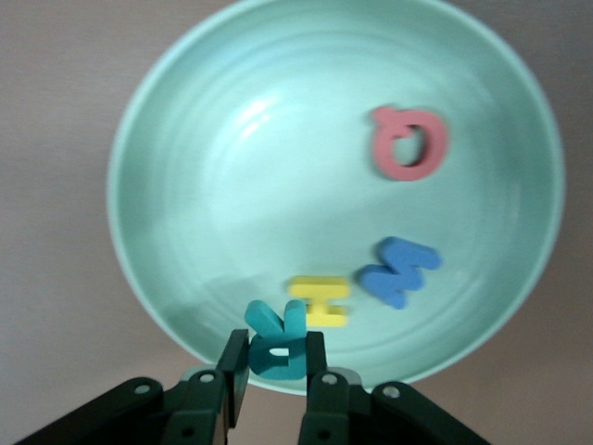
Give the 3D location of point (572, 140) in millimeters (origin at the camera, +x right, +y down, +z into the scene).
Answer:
(130, -41, 169)

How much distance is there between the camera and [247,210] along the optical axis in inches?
7.25

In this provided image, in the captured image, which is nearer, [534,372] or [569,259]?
[569,259]

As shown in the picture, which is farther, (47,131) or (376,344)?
(376,344)

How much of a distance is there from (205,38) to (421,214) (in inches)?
4.96

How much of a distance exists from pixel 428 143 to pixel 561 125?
65 millimetres

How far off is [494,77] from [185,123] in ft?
0.427

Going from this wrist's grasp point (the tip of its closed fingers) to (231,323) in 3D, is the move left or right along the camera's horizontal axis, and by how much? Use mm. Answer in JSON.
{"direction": "left", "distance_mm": 29}

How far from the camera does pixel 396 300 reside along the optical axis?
196 mm

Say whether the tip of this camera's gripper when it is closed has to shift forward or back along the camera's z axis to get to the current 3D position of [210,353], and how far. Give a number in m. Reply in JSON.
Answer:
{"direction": "forward", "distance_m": 0.033}

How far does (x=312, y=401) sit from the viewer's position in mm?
104

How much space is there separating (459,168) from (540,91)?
4.8 cm

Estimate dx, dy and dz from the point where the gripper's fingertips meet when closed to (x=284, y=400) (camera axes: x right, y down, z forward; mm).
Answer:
(0, 58, 83)

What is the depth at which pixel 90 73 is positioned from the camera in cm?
16.2

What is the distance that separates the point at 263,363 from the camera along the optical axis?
0.151 metres

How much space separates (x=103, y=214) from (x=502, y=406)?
283mm

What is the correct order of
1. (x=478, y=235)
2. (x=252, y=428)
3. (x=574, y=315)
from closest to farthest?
(x=478, y=235), (x=574, y=315), (x=252, y=428)

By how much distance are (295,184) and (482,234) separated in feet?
0.323

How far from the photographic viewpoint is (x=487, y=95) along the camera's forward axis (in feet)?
0.484

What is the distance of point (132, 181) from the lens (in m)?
0.161

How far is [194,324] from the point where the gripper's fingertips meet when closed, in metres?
0.058

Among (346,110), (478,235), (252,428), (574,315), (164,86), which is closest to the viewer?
(164,86)

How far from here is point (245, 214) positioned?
185 mm

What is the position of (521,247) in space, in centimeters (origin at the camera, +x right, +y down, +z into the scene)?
(10.6, 1.0, 17.1)

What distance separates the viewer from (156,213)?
0.176 m

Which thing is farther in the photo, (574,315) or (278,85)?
(574,315)

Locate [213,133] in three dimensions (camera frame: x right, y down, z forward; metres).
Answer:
(-0.040, -0.043, 0.167)
